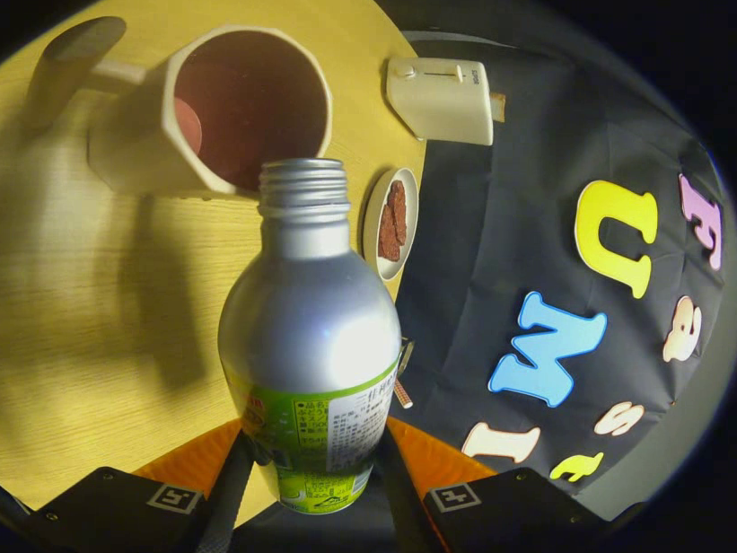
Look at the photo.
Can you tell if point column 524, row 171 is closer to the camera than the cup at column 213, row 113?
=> no
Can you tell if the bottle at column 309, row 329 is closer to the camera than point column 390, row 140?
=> yes
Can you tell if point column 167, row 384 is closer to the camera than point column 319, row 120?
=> no
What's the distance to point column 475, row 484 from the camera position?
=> roughly 6.7 centimetres
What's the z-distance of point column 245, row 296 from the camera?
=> roughly 7.9 centimetres
